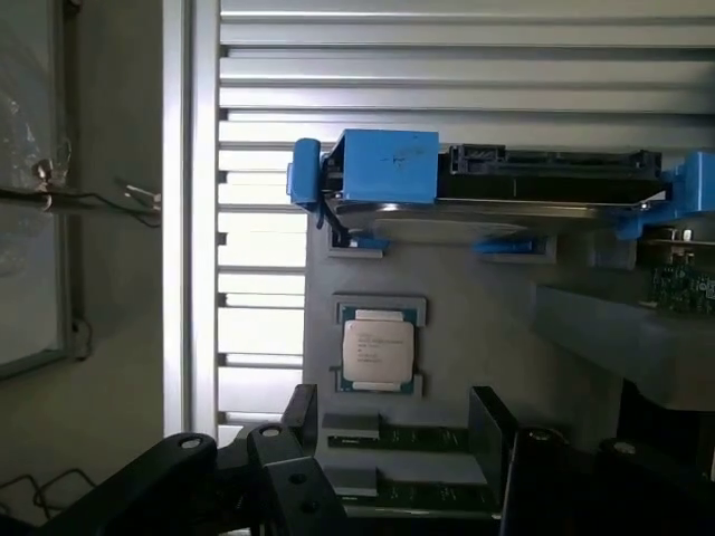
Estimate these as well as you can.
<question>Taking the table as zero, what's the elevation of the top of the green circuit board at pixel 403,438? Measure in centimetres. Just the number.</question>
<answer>2.1</answer>
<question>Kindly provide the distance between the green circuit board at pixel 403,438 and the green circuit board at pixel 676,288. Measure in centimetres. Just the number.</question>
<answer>17.1</answer>
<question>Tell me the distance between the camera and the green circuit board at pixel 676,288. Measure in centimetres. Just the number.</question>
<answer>22.8</answer>
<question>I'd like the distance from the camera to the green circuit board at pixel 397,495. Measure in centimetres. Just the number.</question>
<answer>27.3</answer>
